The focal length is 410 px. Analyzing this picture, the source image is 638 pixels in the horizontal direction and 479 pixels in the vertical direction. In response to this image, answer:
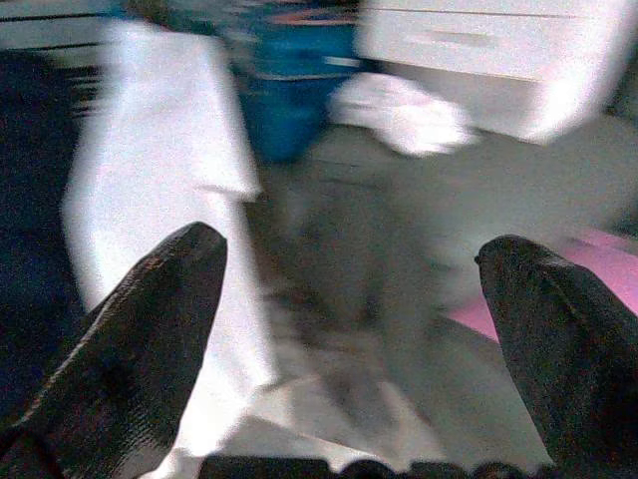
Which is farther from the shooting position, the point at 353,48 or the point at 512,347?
the point at 353,48

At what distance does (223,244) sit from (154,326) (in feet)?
0.121

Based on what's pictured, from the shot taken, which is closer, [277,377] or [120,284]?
[120,284]

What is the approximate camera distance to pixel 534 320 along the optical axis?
0.258ft

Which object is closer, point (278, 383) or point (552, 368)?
point (552, 368)

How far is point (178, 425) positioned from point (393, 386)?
0.950 m

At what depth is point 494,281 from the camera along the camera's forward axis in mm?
98

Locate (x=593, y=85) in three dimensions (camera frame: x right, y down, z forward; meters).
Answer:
(0.528, -0.285, 0.774)

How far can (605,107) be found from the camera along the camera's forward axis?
85.3cm

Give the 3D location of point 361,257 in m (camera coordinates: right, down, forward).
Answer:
(0.087, 0.048, 0.824)

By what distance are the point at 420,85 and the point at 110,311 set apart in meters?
0.779

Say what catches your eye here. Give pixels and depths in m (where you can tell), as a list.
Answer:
- crumpled white cloth (399,111): 0.675 m
- blue bin (294,90): 0.830 m
- white garment (160,150)

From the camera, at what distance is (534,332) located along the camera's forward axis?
79 mm

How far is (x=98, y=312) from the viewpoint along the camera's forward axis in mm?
66

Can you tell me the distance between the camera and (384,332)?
0.846 metres

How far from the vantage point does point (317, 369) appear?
997mm

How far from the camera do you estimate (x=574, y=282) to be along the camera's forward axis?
72 mm

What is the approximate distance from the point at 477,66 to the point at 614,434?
68.5cm
